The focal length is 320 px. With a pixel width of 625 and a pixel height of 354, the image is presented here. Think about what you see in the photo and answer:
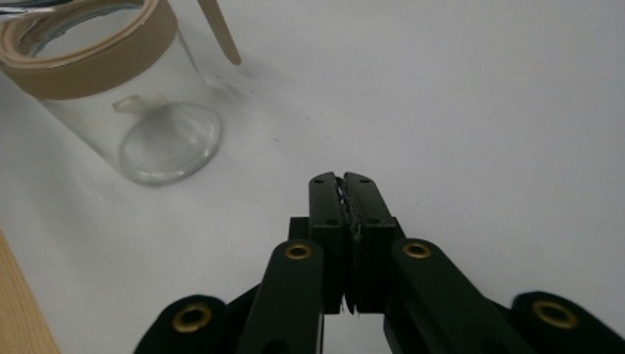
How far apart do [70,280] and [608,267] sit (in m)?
0.272

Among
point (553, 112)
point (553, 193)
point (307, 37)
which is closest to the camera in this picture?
point (553, 193)

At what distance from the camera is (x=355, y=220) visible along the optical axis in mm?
81

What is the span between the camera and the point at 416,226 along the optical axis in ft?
0.554

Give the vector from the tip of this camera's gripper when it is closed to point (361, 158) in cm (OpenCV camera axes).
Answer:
(2.2, -2.0, 8.5)

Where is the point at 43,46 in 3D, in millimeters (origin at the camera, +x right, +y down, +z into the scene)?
(-131, -64, 155)

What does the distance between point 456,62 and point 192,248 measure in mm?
218

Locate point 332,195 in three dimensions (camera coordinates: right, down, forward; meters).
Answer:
(0.006, 0.005, 0.095)

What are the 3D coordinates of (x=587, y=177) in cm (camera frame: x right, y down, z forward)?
(15.0, 0.0, 17.2)

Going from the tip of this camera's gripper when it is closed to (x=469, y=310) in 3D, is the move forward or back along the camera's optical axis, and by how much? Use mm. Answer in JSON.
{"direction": "back", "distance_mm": 60}

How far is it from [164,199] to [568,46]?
0.976ft

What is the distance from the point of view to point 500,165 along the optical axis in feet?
0.599

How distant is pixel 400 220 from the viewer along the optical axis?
0.172 m

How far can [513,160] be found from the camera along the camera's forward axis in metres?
0.183

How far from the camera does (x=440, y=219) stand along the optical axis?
6.68 inches

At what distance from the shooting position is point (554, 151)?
18.3cm

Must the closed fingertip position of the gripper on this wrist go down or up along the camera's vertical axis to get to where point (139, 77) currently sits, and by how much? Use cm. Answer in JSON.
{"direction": "up", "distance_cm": 5.5}

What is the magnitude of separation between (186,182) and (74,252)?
0.074 metres

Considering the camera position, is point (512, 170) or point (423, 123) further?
point (423, 123)

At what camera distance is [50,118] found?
250 mm

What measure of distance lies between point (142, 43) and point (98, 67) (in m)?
0.020

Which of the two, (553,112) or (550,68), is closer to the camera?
(553,112)

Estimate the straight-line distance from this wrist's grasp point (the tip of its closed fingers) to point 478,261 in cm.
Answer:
9.0

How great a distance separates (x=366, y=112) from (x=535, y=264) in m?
0.128

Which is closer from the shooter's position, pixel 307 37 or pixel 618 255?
pixel 618 255

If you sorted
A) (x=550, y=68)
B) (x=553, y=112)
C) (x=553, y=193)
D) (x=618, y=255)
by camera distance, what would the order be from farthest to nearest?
1. (x=550, y=68)
2. (x=553, y=112)
3. (x=553, y=193)
4. (x=618, y=255)

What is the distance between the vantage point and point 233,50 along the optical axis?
8.73 inches
